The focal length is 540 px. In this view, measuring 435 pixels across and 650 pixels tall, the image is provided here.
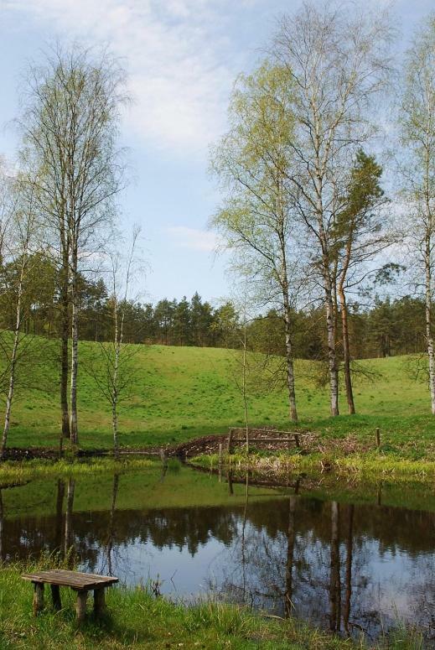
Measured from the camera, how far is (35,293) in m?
24.9

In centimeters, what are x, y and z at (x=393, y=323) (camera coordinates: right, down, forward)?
(2490, -24, 7656)

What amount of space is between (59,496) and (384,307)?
6761 cm

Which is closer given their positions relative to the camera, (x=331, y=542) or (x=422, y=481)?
(x=331, y=542)

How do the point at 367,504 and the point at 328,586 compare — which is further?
the point at 367,504

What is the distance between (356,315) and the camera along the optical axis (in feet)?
101

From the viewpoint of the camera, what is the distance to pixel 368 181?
26.1m

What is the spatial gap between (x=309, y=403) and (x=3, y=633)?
40.2 m

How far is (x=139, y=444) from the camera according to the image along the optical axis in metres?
28.5

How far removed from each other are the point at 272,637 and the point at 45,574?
3.07 m

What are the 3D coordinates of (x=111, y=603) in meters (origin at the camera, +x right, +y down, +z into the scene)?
(-1.54, 4.07, 7.91)

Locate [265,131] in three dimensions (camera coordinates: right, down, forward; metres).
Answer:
(2.41, -9.77, 27.33)

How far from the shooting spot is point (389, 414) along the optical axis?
115ft

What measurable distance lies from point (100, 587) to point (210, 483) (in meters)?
13.7

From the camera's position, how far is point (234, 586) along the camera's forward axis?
9734 mm

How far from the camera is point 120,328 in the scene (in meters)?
25.8

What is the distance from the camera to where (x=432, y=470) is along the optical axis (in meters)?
19.5

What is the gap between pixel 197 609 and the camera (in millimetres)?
7754

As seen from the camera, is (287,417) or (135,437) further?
(287,417)

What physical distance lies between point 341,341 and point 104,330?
4654 centimetres

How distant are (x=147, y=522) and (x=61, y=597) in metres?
6.40

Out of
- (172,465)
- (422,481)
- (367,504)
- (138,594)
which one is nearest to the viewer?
(138,594)

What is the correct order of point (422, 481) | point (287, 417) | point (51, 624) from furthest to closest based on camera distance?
point (287, 417)
point (422, 481)
point (51, 624)
